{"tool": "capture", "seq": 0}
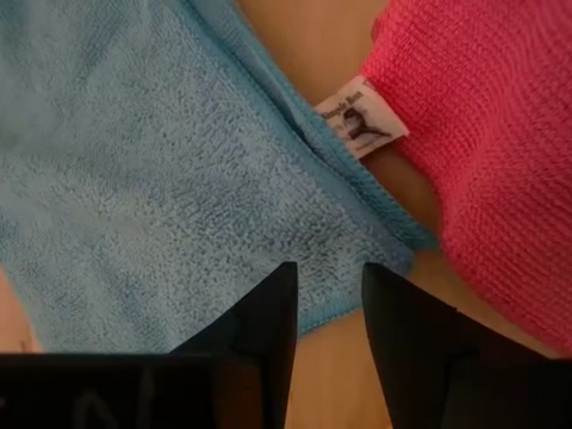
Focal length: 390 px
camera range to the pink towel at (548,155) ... 3 inches
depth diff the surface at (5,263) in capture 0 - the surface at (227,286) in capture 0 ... 3 inches
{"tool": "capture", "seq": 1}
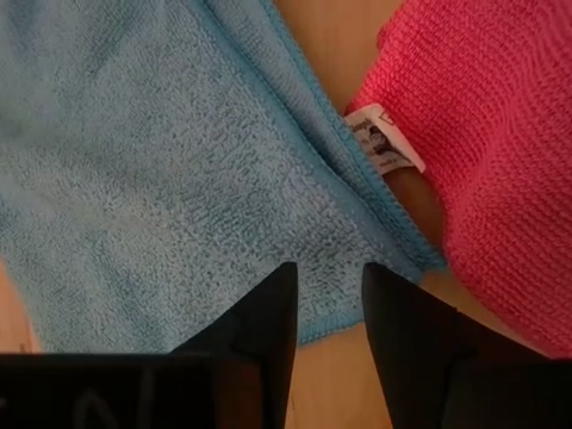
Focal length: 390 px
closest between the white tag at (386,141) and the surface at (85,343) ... the white tag at (386,141)
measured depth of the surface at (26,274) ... 9 inches
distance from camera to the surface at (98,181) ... 7 inches
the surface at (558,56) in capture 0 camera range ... 3 inches
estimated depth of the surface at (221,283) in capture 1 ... 6 inches
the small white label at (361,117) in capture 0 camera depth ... 5 inches
